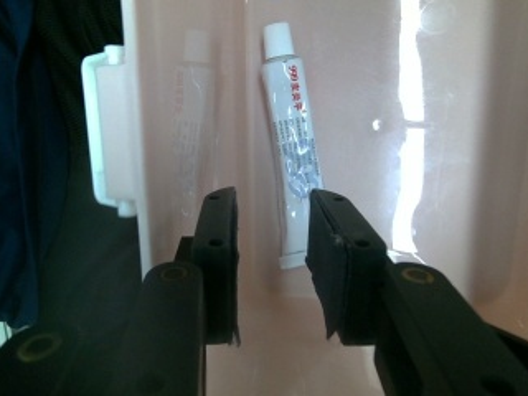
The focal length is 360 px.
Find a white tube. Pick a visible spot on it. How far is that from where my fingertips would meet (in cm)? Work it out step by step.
Where the fingertips would meet: at (270, 218), depth ≈ 11.2 cm
White tube: at (292, 141), depth ≈ 18.6 cm
Ahead = object depth − fingertip depth = 18.6 − 11.2 = 7.4 cm
Right of the fingertips ≈ 1.8 cm
Down from the fingertips ≈ -3.6 cm
Total distance = √(ahead² + right² + down²) = √(7.4² + 1.8² + (-3.6)²) = 8.4 cm
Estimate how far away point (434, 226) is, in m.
0.20
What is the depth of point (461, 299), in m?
0.06
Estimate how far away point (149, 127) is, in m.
0.09
